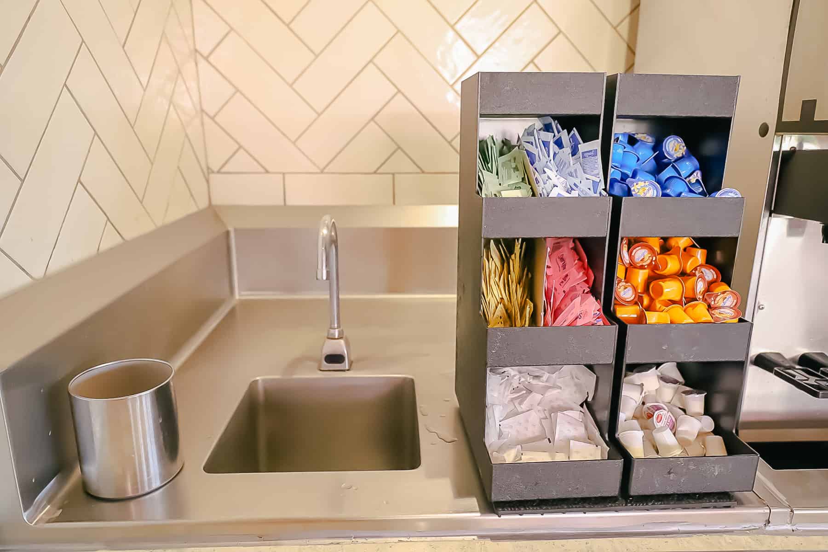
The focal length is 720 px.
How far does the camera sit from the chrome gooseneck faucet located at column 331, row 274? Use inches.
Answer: about 44.6 inches
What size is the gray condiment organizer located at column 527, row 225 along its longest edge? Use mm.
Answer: about 475 millimetres
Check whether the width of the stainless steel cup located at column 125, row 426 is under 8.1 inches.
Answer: yep
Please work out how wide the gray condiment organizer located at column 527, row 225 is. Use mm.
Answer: about 160 millimetres
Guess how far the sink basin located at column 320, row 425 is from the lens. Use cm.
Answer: about 115.9 centimetres
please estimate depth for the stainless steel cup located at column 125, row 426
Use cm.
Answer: about 82.0 centimetres
